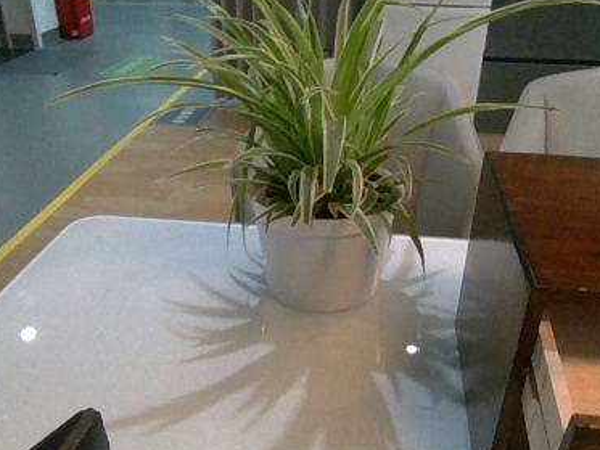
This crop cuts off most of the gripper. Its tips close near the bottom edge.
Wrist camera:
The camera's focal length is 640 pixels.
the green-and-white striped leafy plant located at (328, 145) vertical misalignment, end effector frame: 7 cm down
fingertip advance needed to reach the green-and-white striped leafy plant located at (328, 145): 40 cm
